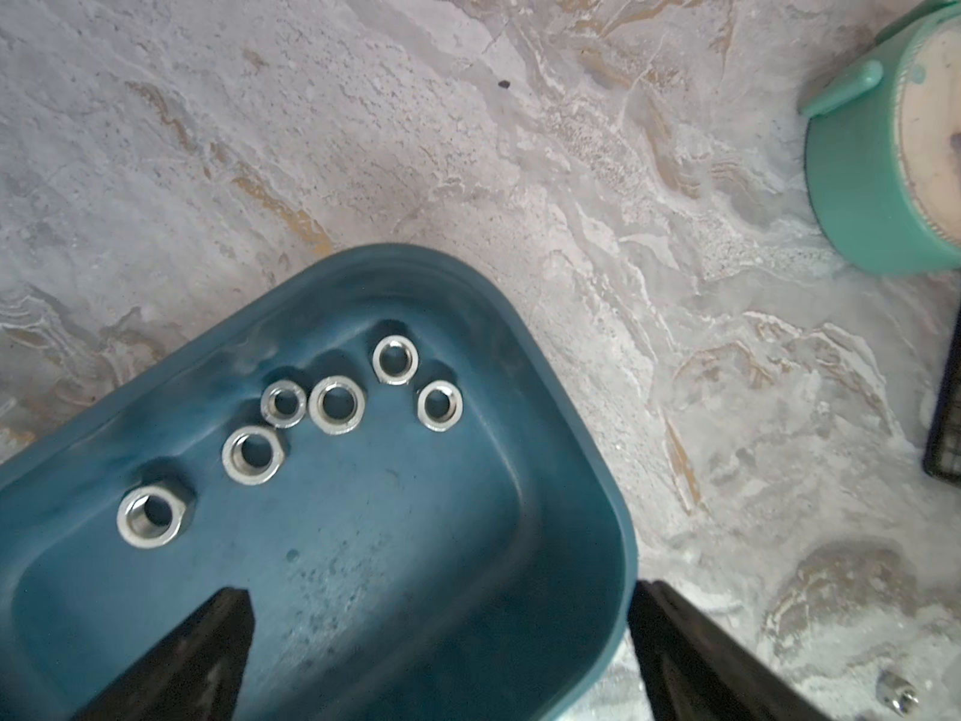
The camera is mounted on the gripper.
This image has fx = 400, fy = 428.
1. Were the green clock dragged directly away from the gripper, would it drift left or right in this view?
right
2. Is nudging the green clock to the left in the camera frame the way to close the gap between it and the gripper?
yes
